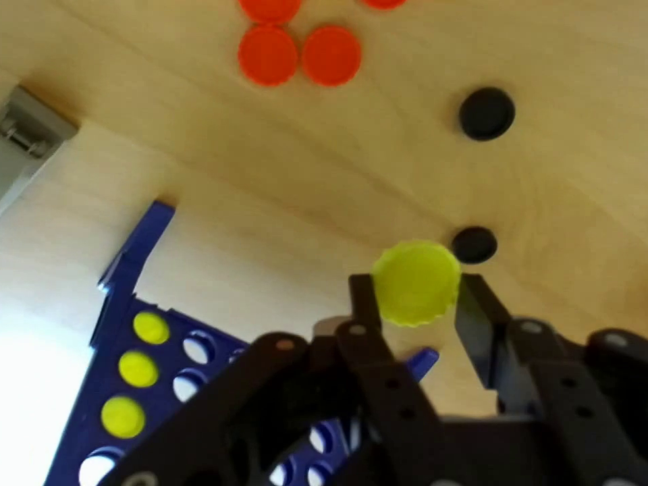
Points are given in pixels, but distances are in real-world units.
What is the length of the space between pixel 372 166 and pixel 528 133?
97 mm

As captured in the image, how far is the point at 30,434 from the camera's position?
536mm

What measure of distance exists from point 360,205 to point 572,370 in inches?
9.66

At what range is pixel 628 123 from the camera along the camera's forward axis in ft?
0.977

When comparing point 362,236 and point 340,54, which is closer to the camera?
point 340,54

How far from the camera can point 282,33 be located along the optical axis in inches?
10.20

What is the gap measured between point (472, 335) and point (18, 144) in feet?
0.867

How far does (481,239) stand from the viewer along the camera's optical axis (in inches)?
14.01

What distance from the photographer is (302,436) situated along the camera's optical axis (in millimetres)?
122

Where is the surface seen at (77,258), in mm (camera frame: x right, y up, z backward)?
(-183, -12, -370)

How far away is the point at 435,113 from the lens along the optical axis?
0.964ft

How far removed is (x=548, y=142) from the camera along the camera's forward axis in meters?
0.306

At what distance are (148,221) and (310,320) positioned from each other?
16.1cm

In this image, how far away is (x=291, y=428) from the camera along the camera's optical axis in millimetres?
119

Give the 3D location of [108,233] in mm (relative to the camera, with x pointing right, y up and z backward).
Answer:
(-154, 6, -355)

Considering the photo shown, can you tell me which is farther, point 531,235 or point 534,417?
point 531,235

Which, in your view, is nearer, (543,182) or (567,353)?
(567,353)

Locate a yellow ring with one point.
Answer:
(417, 286)
